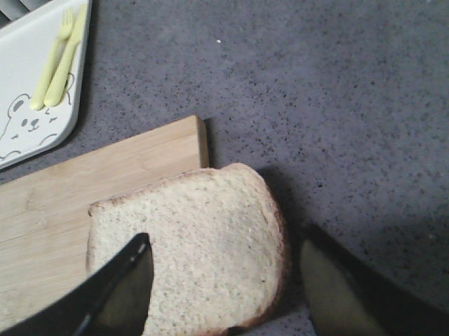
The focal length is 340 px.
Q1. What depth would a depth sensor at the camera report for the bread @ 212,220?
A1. Estimated at 8.4 inches.

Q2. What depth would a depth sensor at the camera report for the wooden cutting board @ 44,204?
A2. Estimated at 12.2 inches.

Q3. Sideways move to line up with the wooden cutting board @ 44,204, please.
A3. Roughly 6.4 inches left.

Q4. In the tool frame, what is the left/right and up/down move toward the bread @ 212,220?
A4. You'd move 0.4 inches left and 1.6 inches down.

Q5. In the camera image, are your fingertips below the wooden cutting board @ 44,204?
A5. Yes.

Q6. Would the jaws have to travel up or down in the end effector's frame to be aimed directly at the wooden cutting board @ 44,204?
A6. Move the gripper down.

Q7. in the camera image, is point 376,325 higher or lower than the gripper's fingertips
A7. Point 376,325 is lower in the camera image.

